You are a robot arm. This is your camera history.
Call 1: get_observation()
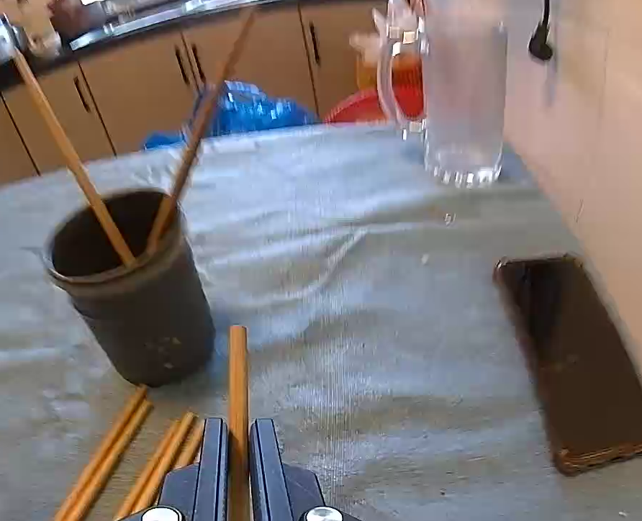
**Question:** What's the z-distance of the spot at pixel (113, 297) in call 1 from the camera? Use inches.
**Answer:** About 7.9 inches.

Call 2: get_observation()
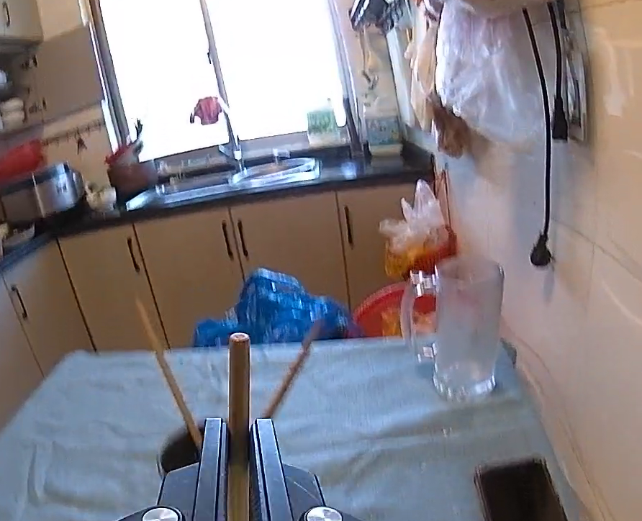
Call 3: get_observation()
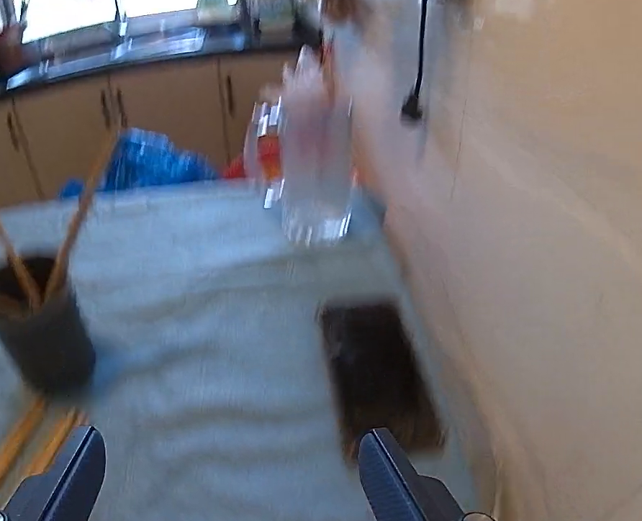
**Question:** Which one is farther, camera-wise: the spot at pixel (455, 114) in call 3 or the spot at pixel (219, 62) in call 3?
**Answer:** The spot at pixel (219, 62) in call 3.

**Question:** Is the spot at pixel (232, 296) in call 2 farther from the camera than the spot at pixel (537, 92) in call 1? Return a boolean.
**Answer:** True

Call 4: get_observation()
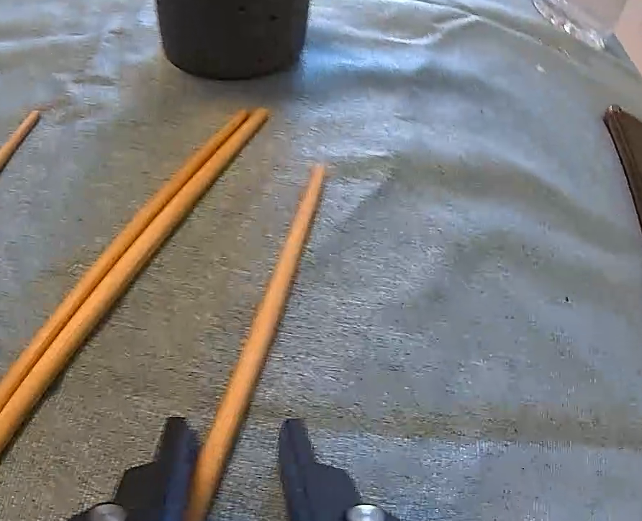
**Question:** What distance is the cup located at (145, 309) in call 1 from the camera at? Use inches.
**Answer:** About 8.5 inches.

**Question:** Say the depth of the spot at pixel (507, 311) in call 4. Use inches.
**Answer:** About 6.2 inches.

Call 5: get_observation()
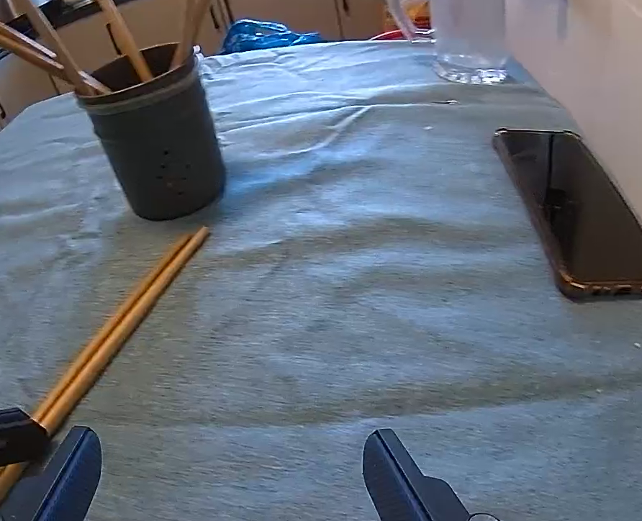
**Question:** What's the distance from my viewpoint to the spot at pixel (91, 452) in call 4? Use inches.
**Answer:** About 4.3 inches.

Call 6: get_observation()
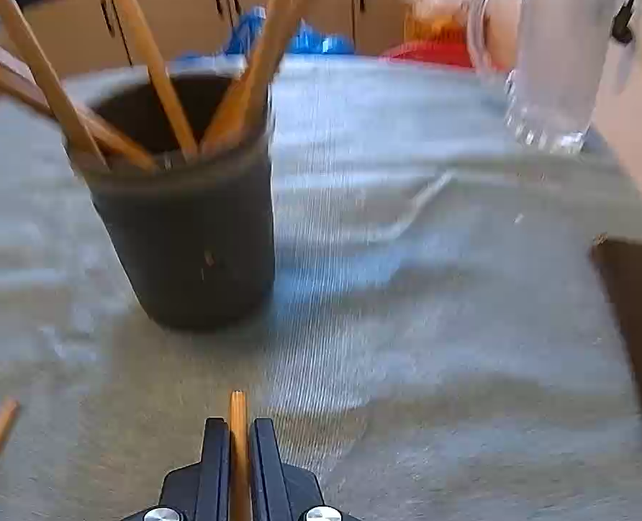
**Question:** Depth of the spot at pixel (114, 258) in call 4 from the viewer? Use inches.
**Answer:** About 5.5 inches.

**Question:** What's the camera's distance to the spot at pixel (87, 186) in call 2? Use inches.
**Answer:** About 77.3 inches.

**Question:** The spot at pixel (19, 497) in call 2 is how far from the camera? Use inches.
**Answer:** About 14.3 inches.

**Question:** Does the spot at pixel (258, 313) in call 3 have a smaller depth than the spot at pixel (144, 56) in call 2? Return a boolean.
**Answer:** True

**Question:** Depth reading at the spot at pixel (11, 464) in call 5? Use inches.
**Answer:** About 5.7 inches.

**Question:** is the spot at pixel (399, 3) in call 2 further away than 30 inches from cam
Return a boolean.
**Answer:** True

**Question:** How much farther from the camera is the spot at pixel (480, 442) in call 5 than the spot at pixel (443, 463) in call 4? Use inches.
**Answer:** 1.4 inches.

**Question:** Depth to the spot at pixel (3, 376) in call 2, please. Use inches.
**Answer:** About 44.0 inches.

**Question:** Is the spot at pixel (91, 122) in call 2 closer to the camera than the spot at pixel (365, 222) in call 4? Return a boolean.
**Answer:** False

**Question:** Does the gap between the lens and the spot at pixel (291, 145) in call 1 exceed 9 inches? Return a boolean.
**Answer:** True

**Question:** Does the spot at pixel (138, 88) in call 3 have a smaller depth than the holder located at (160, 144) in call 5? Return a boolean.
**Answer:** False

